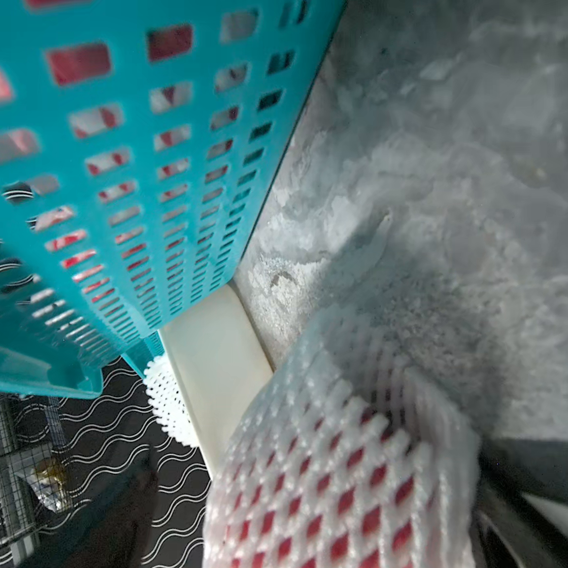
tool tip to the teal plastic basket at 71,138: 9 cm
